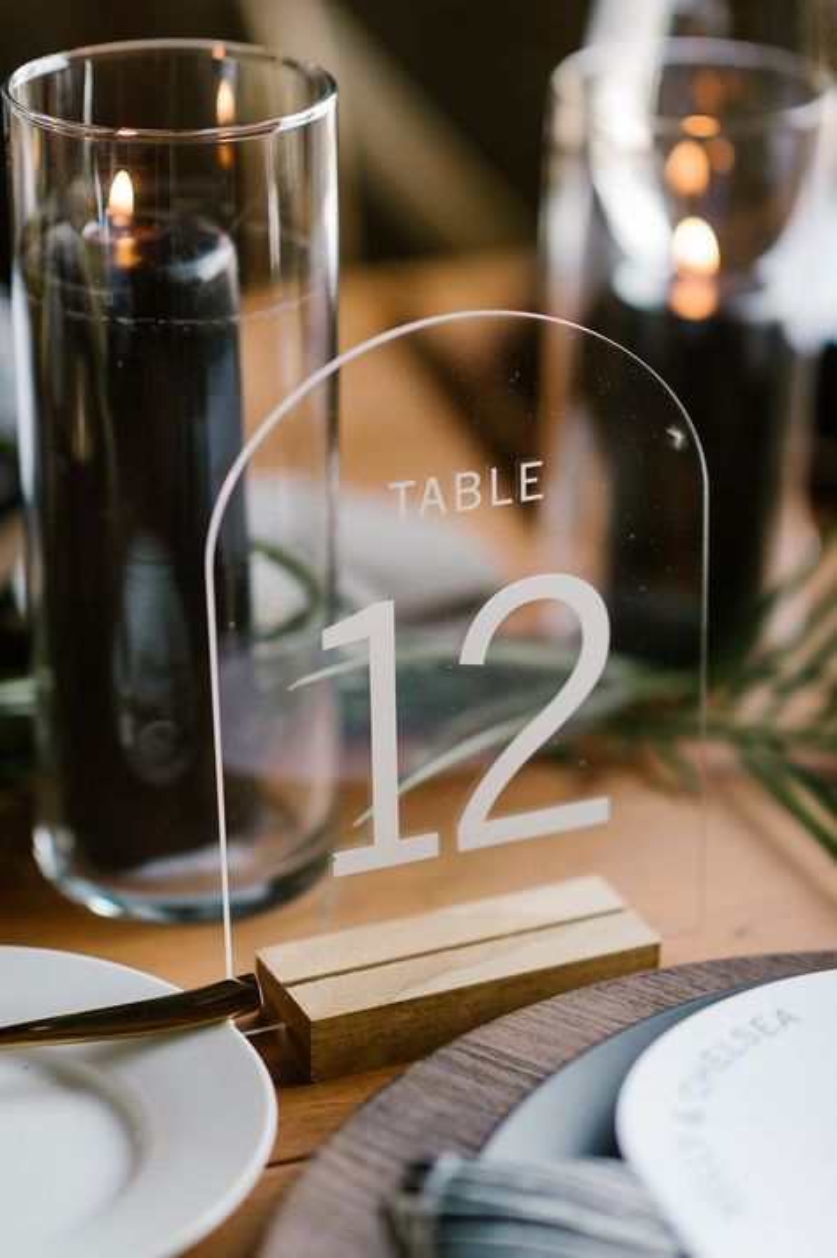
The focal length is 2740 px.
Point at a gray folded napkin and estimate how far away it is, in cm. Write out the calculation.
Location: (527, 1211)
Endpoints: (385, 1207), (661, 1218)
Apparent size = sqrt((661 - 385)**2 + (1218 - 1207)**2) = 276 px
Actual size ~ 5.7 cm
Depth = focal length * actual size / apparent size = 2740 * 5.7 / 276 = 56.6 cm
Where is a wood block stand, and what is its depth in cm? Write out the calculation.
Location: (447, 972)
Endpoints: (271, 1011), (645, 923)
Apparent size = sqrt((645 - 271)**2 + (1011 - 923)**2) = 384 px
Actual size ~ 9.9 cm
Depth = focal length * actual size / apparent size = 2740 * 9.9 / 384 = 70.6 cm
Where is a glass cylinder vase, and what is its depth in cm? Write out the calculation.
Location: (701, 265)
Endpoints: (648, 37), (749, 631)
Apparent size = sqrt((749 - 648)**2 + (631 - 37)**2) = 603 px
Actual size ~ 20.8 cm
Depth = focal length * actual size / apparent size = 2740 * 20.8 / 603 = 94.5 cm
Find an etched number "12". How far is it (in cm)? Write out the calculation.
Location: (507, 760)
Endpoints: (366, 870), (574, 576)
Apparent size = sqrt((574 - 366)**2 + (870 - 576)**2) = 360 px
Actual size ~ 9.3 cm
Depth = focal length * actual size / apparent size = 2740 * 9.3 / 360 = 70.8 cm
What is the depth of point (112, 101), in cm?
75.0
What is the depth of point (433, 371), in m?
0.68
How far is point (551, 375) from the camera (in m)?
0.70
